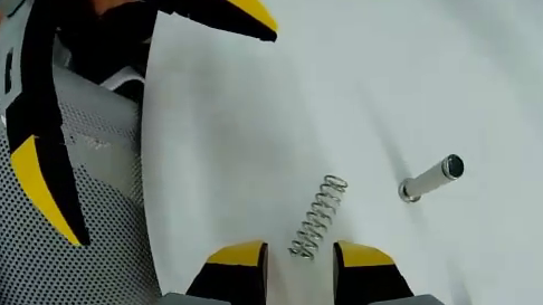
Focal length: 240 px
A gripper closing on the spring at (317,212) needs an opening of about 1.7 cm.
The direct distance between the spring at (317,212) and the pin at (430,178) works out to 7.1 cm.
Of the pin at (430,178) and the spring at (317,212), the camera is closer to the pin.
